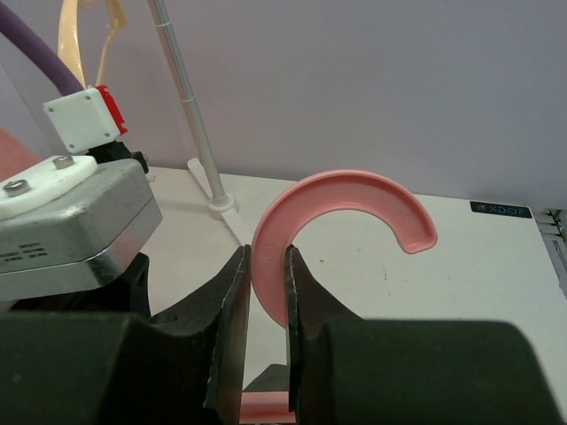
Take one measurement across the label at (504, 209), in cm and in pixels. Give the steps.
Real size: about 11.2 cm
Opposite edges: (471, 206), (531, 213)
Size in pixels = sqrt((531 - 471)^2 + (213 - 206)^2) = 60 px
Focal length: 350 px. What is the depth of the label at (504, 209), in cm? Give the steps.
Depth = focal length * real size / size in pixels = 350 * 11.2 / 60 = 65.3 cm
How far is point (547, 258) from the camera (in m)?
0.598
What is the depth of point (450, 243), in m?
0.635
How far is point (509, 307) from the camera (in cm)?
53.3
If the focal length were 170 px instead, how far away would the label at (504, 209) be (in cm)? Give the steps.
Depth = focal length * real size / size in pixels = 170 * 11.2 / 60 = 31.7 cm
